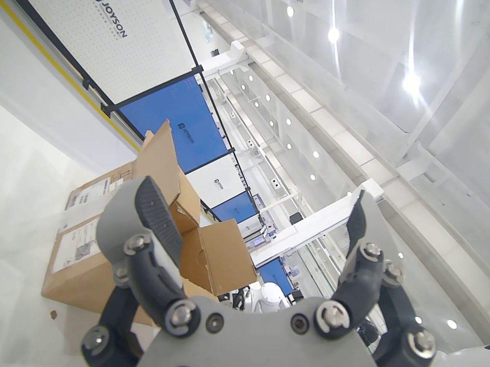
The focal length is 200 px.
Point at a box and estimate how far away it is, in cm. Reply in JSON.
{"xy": [216, 257], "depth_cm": 57.5}
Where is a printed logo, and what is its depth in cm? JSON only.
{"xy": [105, 9], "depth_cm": 158.0}
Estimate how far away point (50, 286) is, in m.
0.276
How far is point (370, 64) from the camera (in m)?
4.197
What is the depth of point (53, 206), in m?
0.366
